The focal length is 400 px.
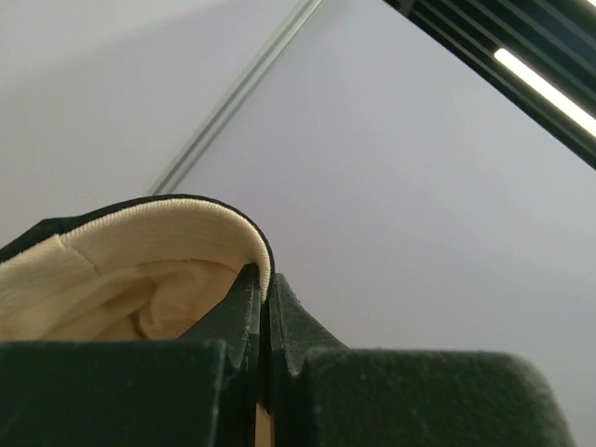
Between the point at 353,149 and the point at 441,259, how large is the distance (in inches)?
10.14

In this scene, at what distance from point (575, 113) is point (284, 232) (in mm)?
2383

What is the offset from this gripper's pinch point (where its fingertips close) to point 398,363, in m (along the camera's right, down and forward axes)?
(0.021, -0.008, -0.114)

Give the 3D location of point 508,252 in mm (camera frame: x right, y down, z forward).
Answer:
(377, 53, 748)

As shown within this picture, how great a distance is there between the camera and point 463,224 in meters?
0.75

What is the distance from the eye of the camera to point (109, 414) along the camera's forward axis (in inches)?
1.18

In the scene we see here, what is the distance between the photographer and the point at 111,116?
0.51 metres

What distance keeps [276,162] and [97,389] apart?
735mm

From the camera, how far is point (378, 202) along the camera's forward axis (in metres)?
0.75

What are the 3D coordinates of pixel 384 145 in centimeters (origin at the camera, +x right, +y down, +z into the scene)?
(15.5, -14.1, 74.6)

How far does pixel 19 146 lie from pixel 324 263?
20.55 inches

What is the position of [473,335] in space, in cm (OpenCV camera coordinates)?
(32.1, 20.6, 75.9)

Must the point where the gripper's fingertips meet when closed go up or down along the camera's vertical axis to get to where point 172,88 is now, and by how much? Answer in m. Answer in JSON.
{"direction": "up", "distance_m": 0.221}

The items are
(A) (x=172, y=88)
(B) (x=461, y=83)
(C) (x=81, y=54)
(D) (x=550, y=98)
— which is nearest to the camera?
(C) (x=81, y=54)

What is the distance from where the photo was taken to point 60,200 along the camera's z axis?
49.5 centimetres

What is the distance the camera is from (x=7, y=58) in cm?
36.2

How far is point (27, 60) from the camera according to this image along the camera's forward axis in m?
0.38

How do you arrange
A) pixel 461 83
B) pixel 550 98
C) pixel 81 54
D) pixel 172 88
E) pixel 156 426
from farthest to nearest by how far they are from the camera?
1. pixel 550 98
2. pixel 461 83
3. pixel 172 88
4. pixel 81 54
5. pixel 156 426

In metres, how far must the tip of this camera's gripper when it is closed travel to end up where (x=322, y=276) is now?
0.62

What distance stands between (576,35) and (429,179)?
73.62 inches

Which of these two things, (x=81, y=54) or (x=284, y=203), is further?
(x=284, y=203)

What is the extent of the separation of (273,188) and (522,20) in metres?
2.05

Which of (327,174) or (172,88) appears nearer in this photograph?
(172,88)

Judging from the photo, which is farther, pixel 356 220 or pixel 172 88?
pixel 356 220

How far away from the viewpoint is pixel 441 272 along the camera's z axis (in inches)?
29.72

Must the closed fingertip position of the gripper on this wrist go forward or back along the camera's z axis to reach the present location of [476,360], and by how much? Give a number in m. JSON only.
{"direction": "back", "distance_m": 0.113}

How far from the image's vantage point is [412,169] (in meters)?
0.75
